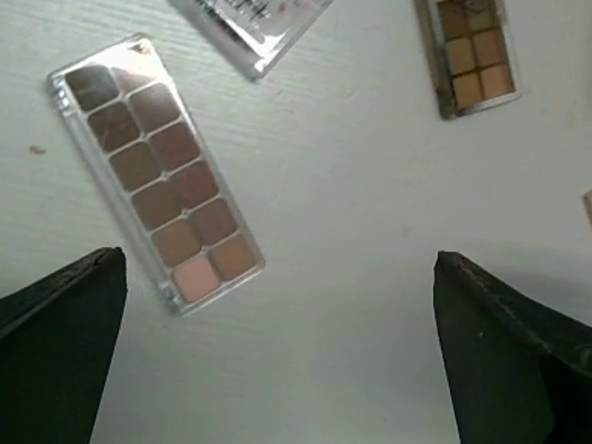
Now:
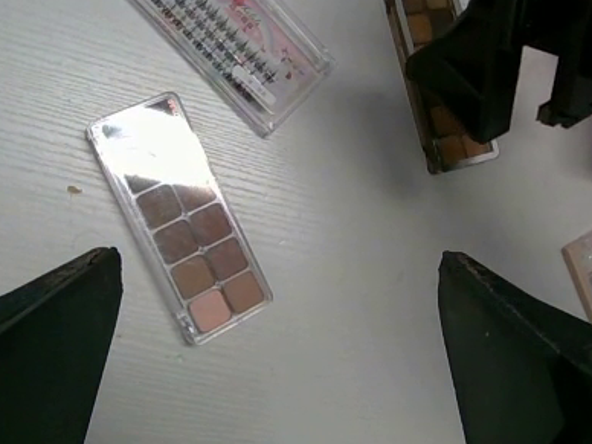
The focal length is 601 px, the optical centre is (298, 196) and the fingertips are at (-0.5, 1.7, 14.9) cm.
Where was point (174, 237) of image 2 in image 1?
[154, 200]
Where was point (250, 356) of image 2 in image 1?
[242, 325]
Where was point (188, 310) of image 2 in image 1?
[172, 279]
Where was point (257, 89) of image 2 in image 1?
[244, 26]
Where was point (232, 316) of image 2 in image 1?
[221, 284]
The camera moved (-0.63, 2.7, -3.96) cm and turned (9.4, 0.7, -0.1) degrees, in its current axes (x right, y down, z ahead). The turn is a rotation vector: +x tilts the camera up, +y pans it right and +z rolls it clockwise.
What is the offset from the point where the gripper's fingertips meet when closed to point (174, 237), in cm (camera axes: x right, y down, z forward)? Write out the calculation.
Same point in image 1: (154, 200)
Lens distortion: small
With the camera's turn undone = (154, 200) rotated by (-9.4, -0.7, 0.1) degrees = (144, 300)
Disparity in y = 300 - 237 = 63 px
Pixels from centre = 300 - 196 = 104 px
Depth = (focal length * move down - pixels from centre * move ahead) / disparity = (601 * 2.7 - 104 * (-3.96)) / 63 = (1622.7 - (-411.84)) / 63 = 2034.54 / 63 = 32.3 cm
Right of the camera = (x - centre x) * depth / focal length = (174 - 298) * 32.3 / 601 = -6.7 cm
Down from the camera = (y - centre y) * depth / focal length = (237 - 196) * 32.3 / 601 = 2.2 cm
Offset = (right, down, depth) - fingertips = (-6.7, 2.2, 32.3) - (-0.5, 1.7, 14.9) = (-6.2, 0.5, 17.4) cm
Between the fingers? no
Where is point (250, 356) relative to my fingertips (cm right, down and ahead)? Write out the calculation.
Same point in image 1: (242, 325)
Lens distortion: small
With the camera's turn undone = (242, 325) rotated by (-9.4, -0.7, 0.1) degrees = (231, 433)
Disparity in y = 433 - 356 = 77 px
Pixels from centre = 433 - 196 = 237 px
Depth = (focal length * move down - pixels from centre * move ahead) / disparity = (601 * 2.7 - 237 * (-3.96)) / 77 = (1622.7 - (-938.52)) / 77 = 2561.22 / 77 = 33.3 cm
Right of the camera = (x - centre x) * depth / focal length = (250 - 298) * 33.3 / 601 = -2.7 cm
Down from the camera = (y - centre y) * depth / focal length = (356 - 196) * 33.3 / 601 = 8.9 cm
Offset = (right, down, depth) - fingertips = (-2.7, 8.9, 33.3) - (-0.5, 1.7, 14.9) = (-2.2, 7.2, 18.4) cm
Between the fingers? no
